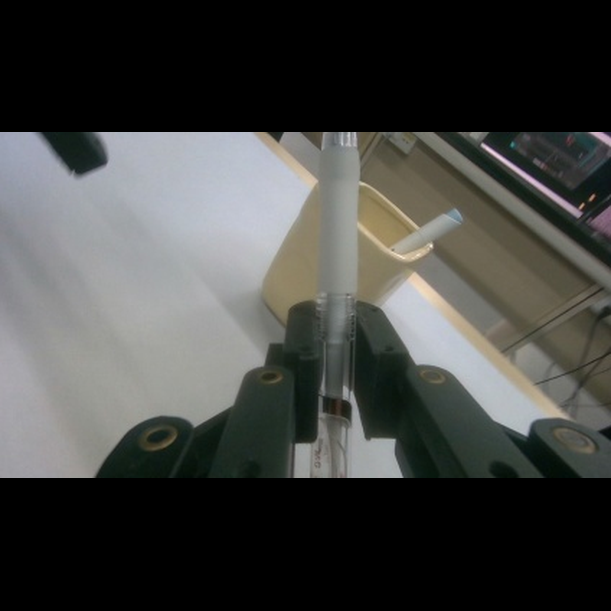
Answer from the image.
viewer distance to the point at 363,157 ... 161.3 centimetres.
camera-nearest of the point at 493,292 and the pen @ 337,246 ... The pen @ 337,246.
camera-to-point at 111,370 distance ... 17.6 centimetres.
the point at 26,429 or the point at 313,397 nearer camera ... The point at 313,397.
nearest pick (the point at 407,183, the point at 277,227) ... The point at 277,227.
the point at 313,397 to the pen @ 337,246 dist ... 4.2 centimetres.
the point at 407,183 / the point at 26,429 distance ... 170.4 centimetres.
